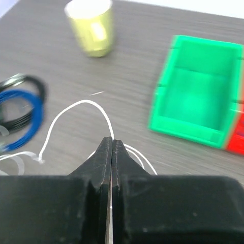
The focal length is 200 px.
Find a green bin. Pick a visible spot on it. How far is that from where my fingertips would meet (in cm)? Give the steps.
Where the fingertips would meet: pixel (111, 145), depth ≈ 14.9 cm
Green bin: pixel (196, 96), depth ≈ 39.0 cm
Forward = object depth - fingertip depth = 39.0 - 14.9 = 24.1 cm
Right of the fingertips ≈ 16.1 cm
Down from the fingertips ≈ -6.7 cm
Straight-line distance = sqrt(forward^2 + right^2 + down^2) = sqrt(24.1^2 + 16.1^2 + (-6.7)^2) = 29.7 cm
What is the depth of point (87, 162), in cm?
9.8
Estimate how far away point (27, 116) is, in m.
0.408
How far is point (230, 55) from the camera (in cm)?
35.2
